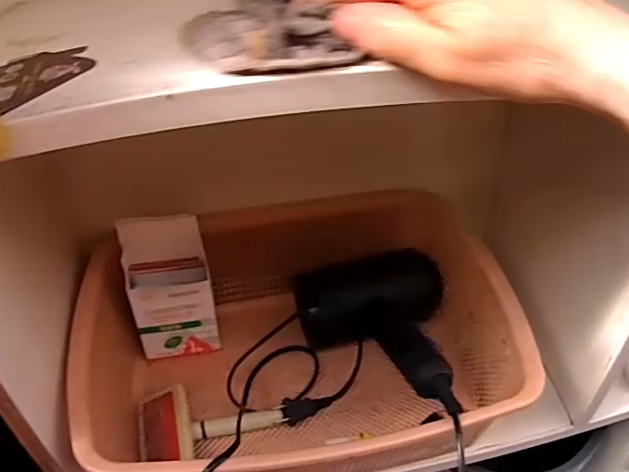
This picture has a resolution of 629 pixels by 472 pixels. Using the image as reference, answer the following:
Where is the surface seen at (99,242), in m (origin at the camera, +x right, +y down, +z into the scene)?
(-0.203, 0.004, 0.516)

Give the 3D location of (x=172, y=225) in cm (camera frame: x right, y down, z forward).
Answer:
(-13.1, -1.1, 52.0)

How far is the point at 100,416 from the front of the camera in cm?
42.3

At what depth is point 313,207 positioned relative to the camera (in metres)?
0.58

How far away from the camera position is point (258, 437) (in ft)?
1.62

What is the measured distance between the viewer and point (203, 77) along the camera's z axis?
0.777 ft

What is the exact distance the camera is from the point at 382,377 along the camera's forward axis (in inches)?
21.54

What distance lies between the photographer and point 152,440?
0.47 meters

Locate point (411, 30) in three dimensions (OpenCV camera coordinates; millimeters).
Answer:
(39, -81, 213)

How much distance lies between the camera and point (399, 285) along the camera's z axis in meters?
0.57

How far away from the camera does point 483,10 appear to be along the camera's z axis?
0.20m

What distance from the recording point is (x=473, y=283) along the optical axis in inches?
21.17
